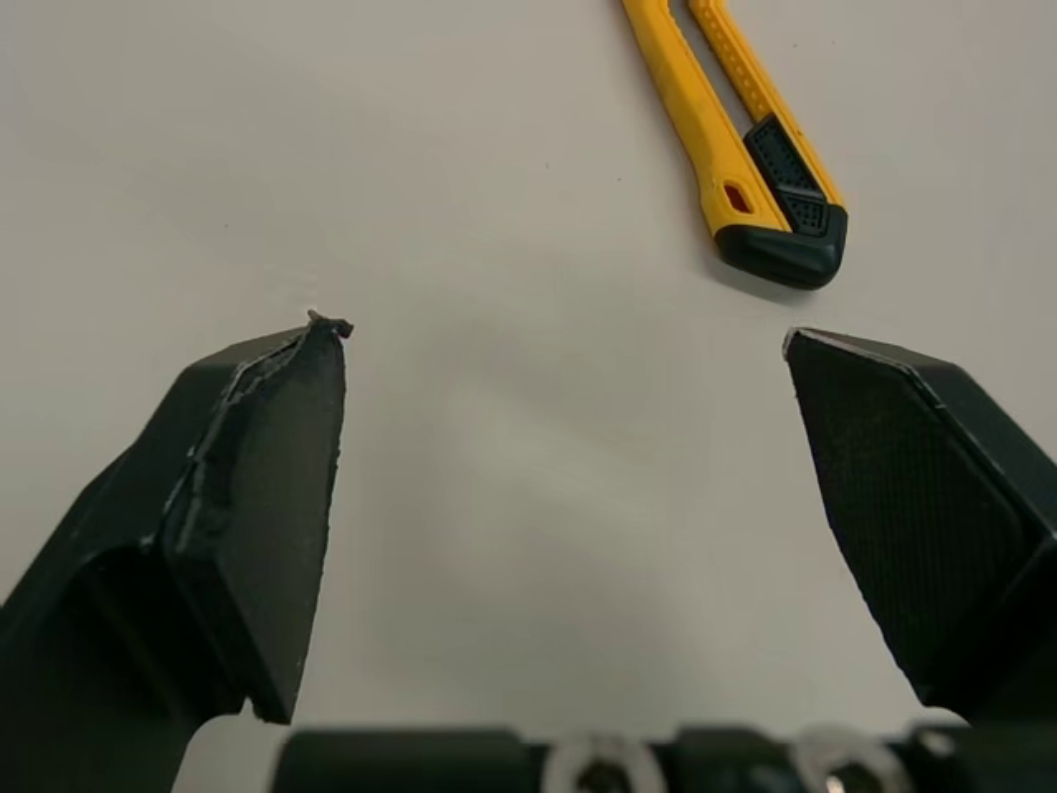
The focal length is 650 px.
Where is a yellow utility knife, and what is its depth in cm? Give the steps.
Pixel: (772, 207)
Edges: (691, 157), (791, 114)
Size in pixels = sqrt((791 - 691)**2 + (157 - 114)**2) = 109 px
Physical size ~ 3.0 cm
Depth = focal length * physical size / size in pixels = 650 * 3.0 / 109 = 17.9 cm
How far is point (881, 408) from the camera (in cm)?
7.4
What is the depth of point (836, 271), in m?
0.161
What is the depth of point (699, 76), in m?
0.182
